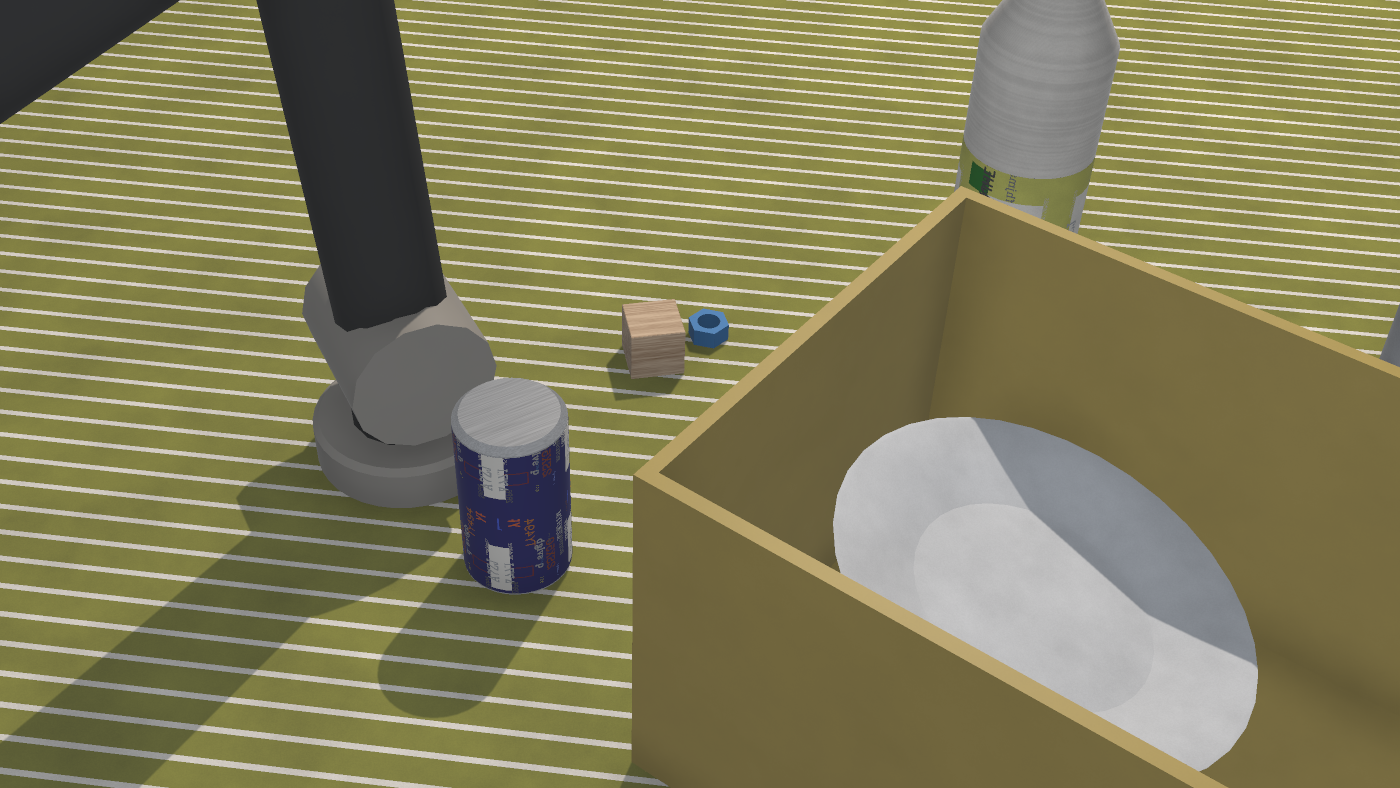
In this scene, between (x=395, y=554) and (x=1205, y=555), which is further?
(x=395, y=554)

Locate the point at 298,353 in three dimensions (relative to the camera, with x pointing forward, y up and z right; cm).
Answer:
(112.4, 2.8, -28.1)

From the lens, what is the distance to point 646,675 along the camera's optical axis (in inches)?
32.23

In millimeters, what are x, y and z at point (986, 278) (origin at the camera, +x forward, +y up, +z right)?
(929, 67, 166)

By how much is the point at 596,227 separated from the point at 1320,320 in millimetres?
549

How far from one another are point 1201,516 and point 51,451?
0.721 m

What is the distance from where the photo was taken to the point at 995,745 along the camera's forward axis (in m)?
0.674

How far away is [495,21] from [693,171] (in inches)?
11.88

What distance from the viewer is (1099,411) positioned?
3.050ft

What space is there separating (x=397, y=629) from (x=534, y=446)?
149 mm

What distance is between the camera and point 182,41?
1.440m

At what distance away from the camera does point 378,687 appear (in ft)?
2.984

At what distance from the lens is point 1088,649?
2.710 feet

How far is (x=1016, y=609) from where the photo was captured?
83.1 centimetres

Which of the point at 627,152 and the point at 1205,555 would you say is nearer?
the point at 1205,555

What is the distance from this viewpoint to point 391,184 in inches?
34.68

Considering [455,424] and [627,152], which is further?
[627,152]
